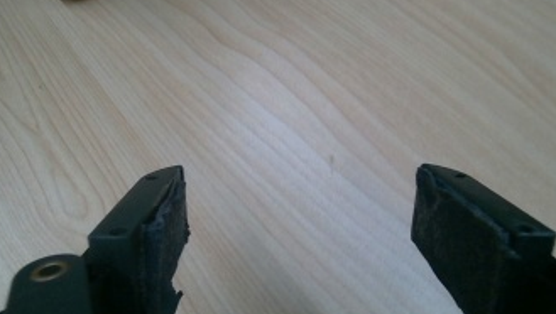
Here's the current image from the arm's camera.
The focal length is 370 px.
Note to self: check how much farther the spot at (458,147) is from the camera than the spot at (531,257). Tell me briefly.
0.128 m more distance.
